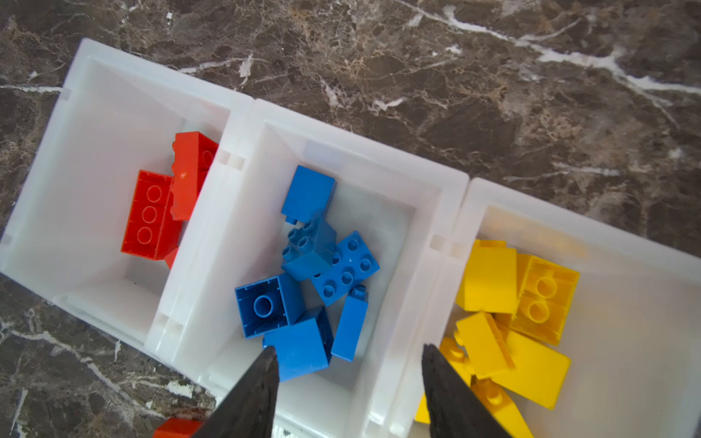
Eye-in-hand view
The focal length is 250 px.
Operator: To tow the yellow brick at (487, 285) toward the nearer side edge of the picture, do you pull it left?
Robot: no
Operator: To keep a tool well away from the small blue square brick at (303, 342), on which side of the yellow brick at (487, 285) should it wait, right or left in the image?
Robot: right
